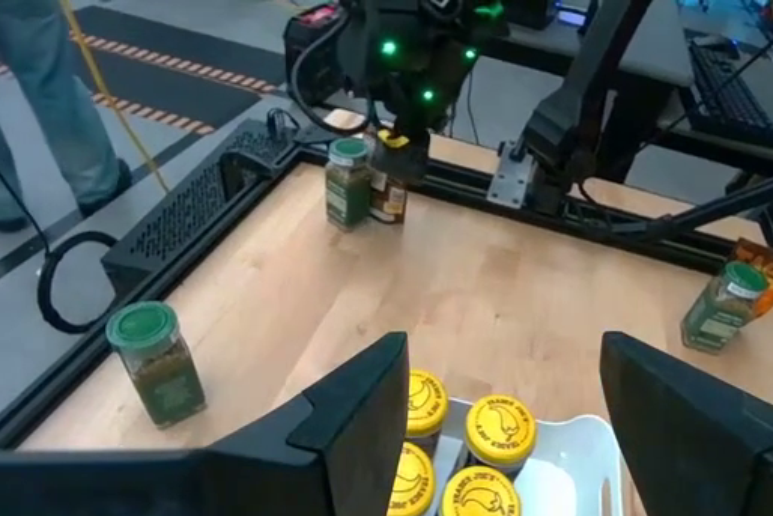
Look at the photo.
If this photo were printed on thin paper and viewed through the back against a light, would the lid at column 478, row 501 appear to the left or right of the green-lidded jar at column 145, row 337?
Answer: Left
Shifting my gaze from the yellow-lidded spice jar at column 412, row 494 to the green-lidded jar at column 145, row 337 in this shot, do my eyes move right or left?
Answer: Left
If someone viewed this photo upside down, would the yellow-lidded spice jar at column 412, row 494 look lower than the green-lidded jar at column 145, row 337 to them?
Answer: No
